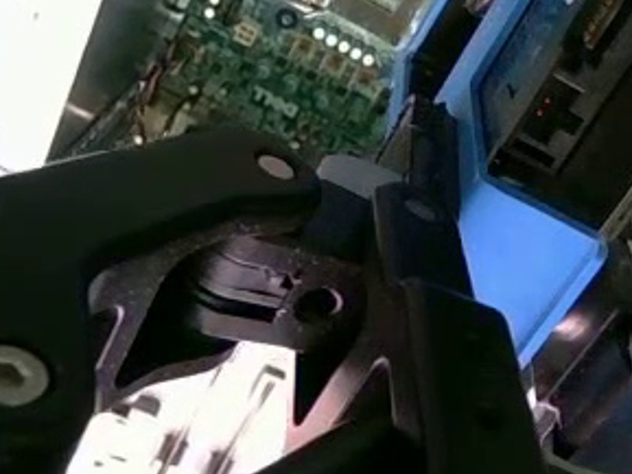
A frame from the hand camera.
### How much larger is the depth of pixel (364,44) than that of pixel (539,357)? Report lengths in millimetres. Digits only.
332

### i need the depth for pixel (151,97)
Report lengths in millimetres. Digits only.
503

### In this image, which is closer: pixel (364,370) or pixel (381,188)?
pixel (364,370)

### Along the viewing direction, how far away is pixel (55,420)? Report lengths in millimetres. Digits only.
69

